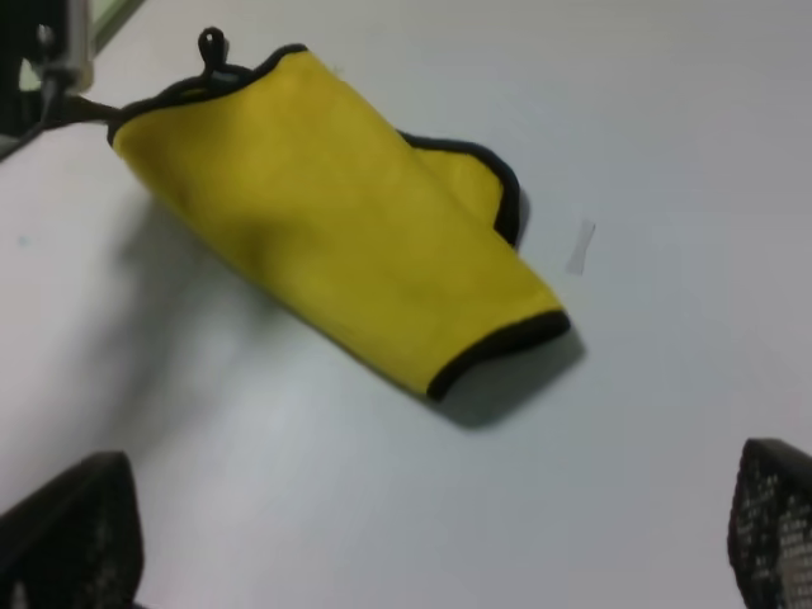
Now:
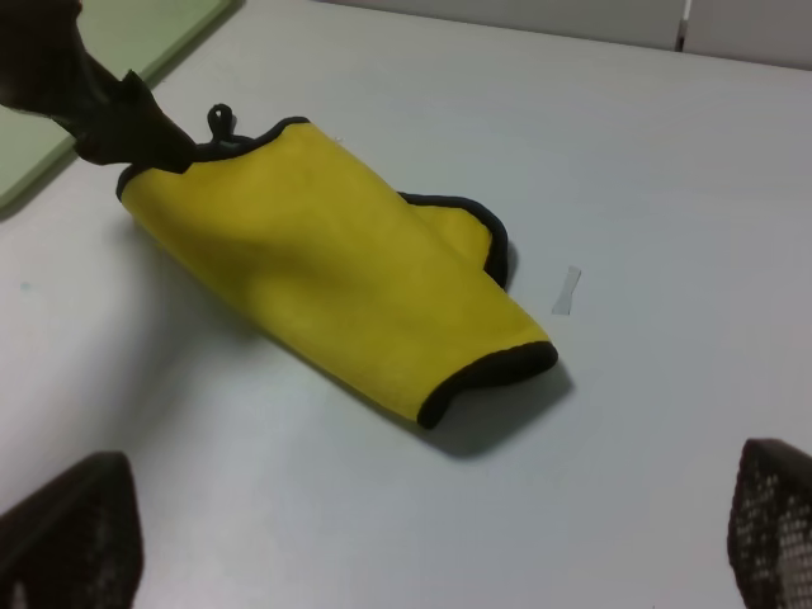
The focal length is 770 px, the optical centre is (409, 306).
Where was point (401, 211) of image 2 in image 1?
[406, 159]
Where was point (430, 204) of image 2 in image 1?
[437, 149]
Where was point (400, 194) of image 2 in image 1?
[404, 137]
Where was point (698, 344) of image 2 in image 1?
[716, 305]
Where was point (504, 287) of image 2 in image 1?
[514, 244]
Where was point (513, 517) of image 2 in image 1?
[522, 493]
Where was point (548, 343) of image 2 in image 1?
[561, 311]
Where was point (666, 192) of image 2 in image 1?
[690, 128]
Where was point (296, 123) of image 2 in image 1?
[293, 52]
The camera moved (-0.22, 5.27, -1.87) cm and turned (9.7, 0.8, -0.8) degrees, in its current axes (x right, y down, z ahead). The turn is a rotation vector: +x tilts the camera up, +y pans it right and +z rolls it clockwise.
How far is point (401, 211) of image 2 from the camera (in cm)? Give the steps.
Match in image 1: (406, 159)
Lens distortion: small
Without the rotation = (406, 159) rotated by (-9.7, -0.8, 0.8) degrees = (396, 291)
Disparity in y = 291 - 211 = 80 px
Pixels from centre = 291 - 306 = -15 px
Depth = (focal length · move down - pixels from centre · move ahead) / disparity = (770 · 5.27 - (-15) · (-1.87)) / 80 = (4057.9 - 28.05) / 80 = 4029.85 / 80 = 50.4 cm
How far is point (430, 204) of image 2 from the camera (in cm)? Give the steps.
Match in image 1: (437, 149)
Lens distortion: small
Without the rotation = (437, 149) rotated by (-9.7, -0.8, 0.8) degrees = (427, 282)
Disparity in y = 282 - 204 = 78 px
Pixels from centre = 282 - 306 = -24 px
Depth = (focal length · move down - pixels from centre · move ahead) / disparity = (770 · 5.27 - (-24) · (-1.87)) / 78 = (4057.9 - 44.88) / 78 = 4013.02 / 78 = 51.4 cm
